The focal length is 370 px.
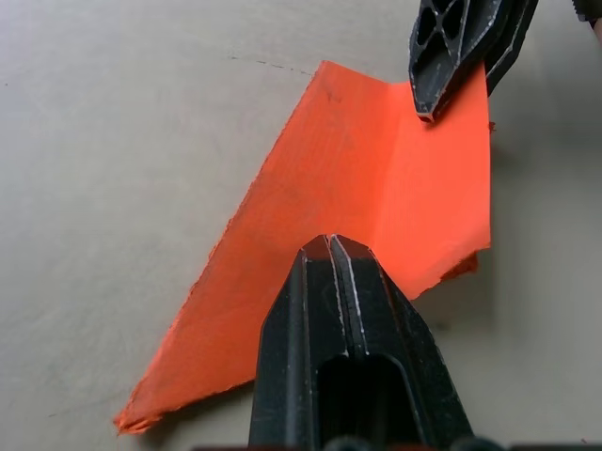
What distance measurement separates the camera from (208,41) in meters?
0.147

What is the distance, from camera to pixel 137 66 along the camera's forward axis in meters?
0.132

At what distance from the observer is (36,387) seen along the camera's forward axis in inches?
3.00

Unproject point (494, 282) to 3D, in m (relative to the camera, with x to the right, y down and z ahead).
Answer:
(0.058, 0.017, 0.111)

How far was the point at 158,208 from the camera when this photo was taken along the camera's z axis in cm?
10.4

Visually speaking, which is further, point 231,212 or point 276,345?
point 231,212

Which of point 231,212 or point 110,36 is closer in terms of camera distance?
point 231,212

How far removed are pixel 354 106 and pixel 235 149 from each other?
2.01 inches

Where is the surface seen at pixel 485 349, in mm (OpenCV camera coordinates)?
(50, 34, 99)

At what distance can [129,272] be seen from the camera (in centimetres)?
9.2

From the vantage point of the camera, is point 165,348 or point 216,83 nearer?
point 165,348

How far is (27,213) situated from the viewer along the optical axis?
0.096 meters

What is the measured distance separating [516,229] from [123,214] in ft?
0.411

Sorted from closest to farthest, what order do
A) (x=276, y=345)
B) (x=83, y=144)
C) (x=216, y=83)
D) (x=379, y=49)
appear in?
(x=276, y=345) → (x=83, y=144) → (x=216, y=83) → (x=379, y=49)

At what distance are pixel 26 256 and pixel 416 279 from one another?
10.1cm

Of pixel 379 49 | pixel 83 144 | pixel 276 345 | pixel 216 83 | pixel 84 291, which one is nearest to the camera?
pixel 276 345

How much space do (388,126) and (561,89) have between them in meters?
0.108

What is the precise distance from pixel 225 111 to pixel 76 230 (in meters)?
0.061

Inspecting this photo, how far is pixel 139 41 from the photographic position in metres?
0.139

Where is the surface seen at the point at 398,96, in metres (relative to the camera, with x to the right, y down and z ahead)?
(0.038, -0.051, 0.147)

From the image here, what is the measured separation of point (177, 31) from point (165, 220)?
0.291 feet

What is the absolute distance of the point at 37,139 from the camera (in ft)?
0.356

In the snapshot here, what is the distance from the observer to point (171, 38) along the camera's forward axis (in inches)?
5.65
